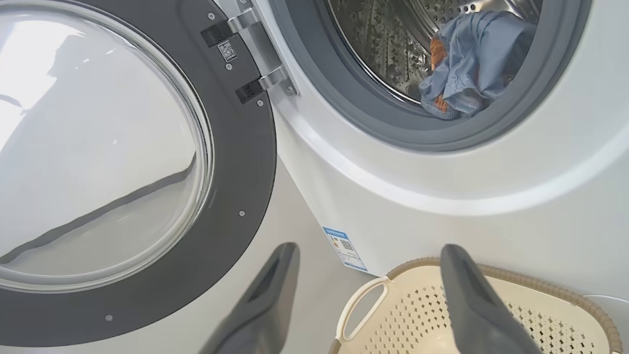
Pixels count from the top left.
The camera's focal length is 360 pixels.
**How much distance separates the camera from pixel (x=560, y=333)? A rough figure will do.**
It's 38 cm away.

**Estimate the distance from the camera to the door @ (x=243, y=175). A rough figure will do.**
I'd say 52 cm.

**Which would the camera see as farther away: pixel (x=563, y=263) or pixel (x=205, y=231)?**
Pixel (x=205, y=231) is further.

**What is the direct line distance between the door @ (x=243, y=175) and pixel (x=401, y=197)? A rough figure will do.**
I get 22 cm.

**Compute the depth of pixel (x=391, y=316) in camera coordinates. A rough figure will do.**
About 50 cm.

**Tell me if pixel (x=401, y=197) is beyond 100 cm from the camera. Write 1 for yes and 0 for no.**
0

**Quick one: depth of pixel (x=413, y=155)? A rough figure will do.**
45 cm.

